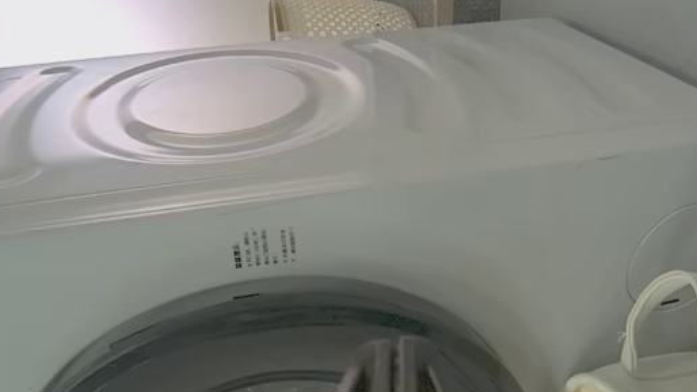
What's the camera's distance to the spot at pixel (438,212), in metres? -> The spot at pixel (438,212) sits about 0.509 m away.
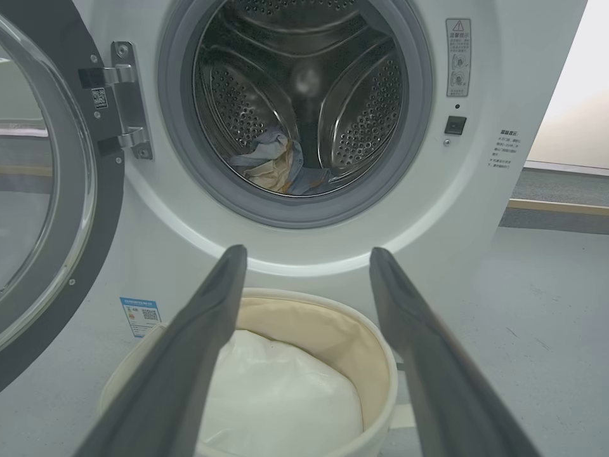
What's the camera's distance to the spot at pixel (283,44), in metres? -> The spot at pixel (283,44) sits about 0.635 m away.
